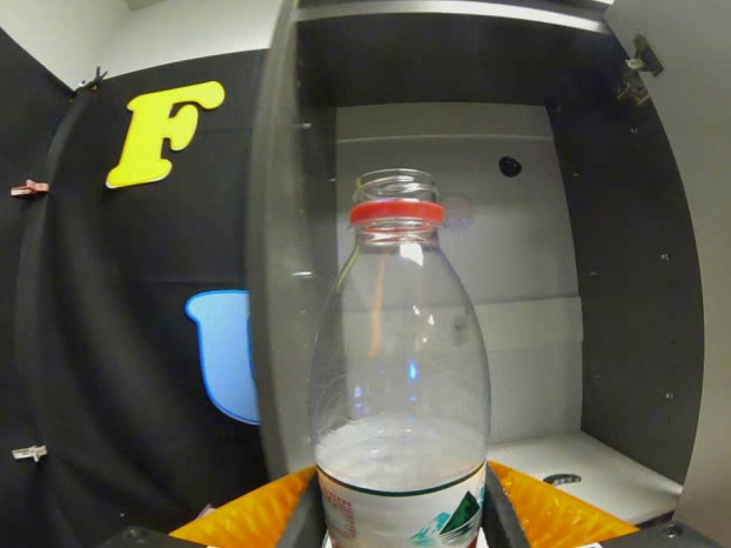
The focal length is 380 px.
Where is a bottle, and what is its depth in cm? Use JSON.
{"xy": [401, 414], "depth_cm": 9.7}
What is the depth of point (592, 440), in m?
0.46
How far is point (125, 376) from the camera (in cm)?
61.5
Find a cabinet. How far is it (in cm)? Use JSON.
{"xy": [474, 249], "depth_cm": 53.5}
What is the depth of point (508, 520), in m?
0.09
